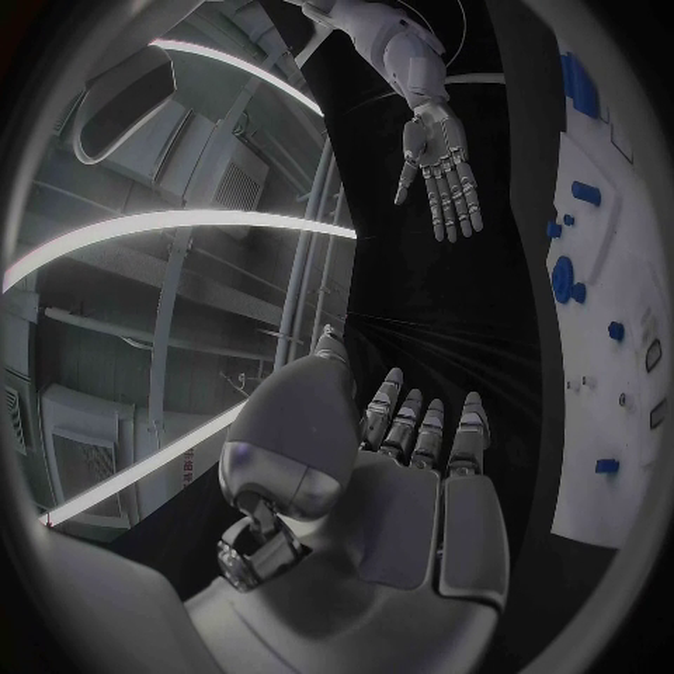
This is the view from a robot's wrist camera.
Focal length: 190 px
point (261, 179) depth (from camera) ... 2.05 m.
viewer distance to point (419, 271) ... 1.19 m.
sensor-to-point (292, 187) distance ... 2.54 m.
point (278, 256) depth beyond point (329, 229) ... 0.40 m.
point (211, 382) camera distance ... 2.03 m.
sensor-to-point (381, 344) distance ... 1.26 m.
